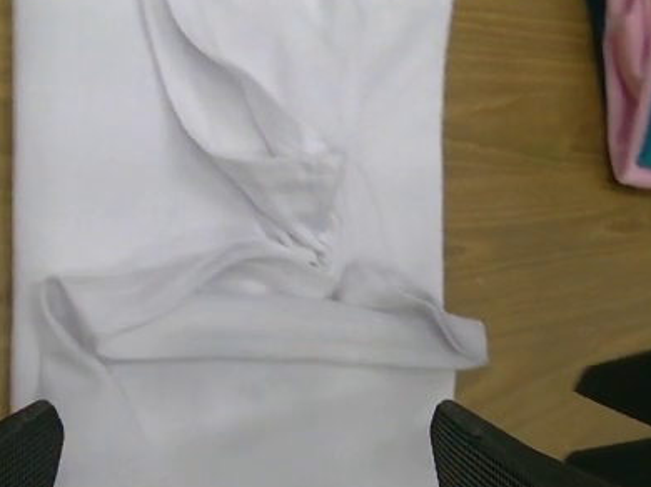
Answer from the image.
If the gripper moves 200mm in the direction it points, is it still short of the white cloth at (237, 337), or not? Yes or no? no
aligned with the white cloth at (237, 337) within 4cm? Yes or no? no
